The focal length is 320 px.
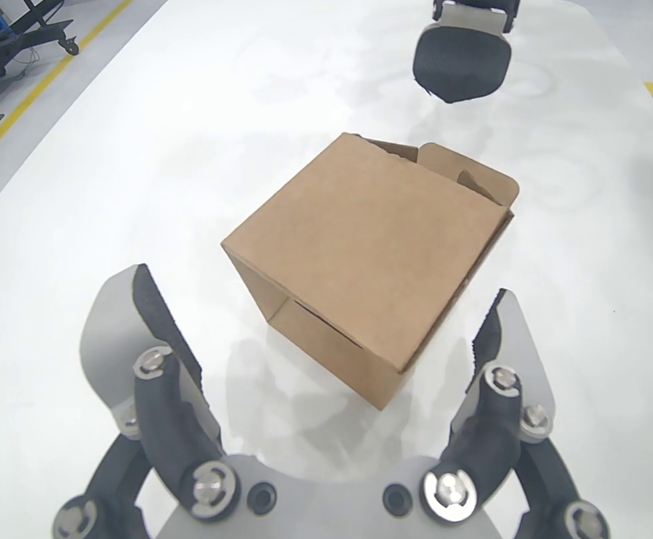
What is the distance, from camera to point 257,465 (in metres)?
0.062

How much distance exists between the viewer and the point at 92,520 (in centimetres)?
6.0

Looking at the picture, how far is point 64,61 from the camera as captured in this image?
1.844 metres

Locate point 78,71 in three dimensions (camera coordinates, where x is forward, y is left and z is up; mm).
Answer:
(1747, 1416, 1129)

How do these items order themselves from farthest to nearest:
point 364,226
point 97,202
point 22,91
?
point 22,91 > point 97,202 > point 364,226

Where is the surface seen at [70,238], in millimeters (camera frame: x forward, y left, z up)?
(235, 193, 24)

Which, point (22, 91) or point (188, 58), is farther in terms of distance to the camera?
point (22, 91)

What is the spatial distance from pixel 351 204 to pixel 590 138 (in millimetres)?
272

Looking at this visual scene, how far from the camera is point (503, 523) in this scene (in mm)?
130

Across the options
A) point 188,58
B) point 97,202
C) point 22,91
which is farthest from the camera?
point 22,91

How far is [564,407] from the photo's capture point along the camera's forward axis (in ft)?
0.506

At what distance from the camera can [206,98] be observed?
1.039 ft

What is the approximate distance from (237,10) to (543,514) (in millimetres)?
565

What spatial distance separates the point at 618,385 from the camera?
157mm

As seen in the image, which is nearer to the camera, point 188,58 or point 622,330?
point 622,330

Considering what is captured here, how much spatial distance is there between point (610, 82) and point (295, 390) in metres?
0.423

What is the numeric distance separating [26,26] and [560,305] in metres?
3.625

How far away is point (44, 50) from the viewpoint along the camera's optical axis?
199.2cm

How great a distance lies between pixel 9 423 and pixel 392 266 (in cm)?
22.7

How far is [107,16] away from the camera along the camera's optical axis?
2.155 meters

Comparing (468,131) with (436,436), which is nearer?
(436,436)

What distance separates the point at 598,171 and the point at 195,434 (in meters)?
0.319

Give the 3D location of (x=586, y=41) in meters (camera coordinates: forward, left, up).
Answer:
(0.347, -0.305, 0.269)
